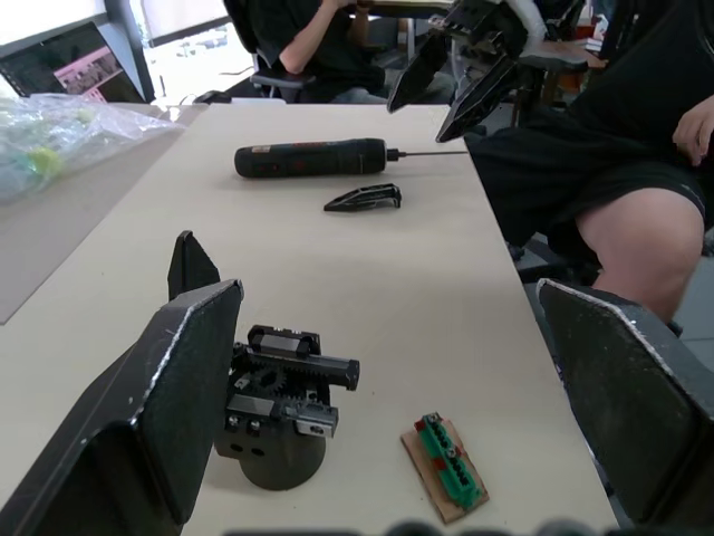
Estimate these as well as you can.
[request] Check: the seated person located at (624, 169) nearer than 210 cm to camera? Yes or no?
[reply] yes
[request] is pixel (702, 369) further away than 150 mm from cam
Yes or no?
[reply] no
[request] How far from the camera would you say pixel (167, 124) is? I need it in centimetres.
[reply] 63.1 cm
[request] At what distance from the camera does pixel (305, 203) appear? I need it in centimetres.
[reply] 46.2 cm
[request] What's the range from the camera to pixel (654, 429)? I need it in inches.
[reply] 2.5 in
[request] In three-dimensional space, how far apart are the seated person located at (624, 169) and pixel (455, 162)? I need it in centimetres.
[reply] 50.6 cm
